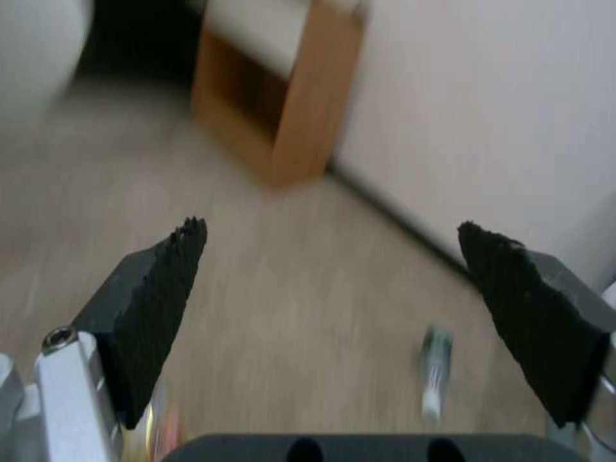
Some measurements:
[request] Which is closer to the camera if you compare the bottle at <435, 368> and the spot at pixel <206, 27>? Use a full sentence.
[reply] Of the spot at pixel <206, 27> and the bottle at <435, 368>, the one nearer the lens is the bottle at <435, 368>.
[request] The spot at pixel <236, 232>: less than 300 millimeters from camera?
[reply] No.
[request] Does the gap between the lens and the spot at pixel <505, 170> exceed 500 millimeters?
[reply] Yes.
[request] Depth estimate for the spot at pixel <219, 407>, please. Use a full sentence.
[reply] The camera sees the spot at pixel <219, 407> at a depth of 423 millimeters.
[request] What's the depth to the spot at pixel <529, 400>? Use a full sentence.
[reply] The spot at pixel <529, 400> sits 696 millimeters from the camera.
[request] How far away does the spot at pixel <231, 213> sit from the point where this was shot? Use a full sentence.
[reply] The spot at pixel <231, 213> lies at roughly 720 millimeters from the camera.
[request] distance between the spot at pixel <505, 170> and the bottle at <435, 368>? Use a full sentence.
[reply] The actual distance between the spot at pixel <505, 170> and the bottle at <435, 368> is close to 579 millimeters.
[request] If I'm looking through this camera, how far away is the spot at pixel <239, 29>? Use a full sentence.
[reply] From the look of it, the spot at pixel <239, 29> is 921 millimeters from the camera.
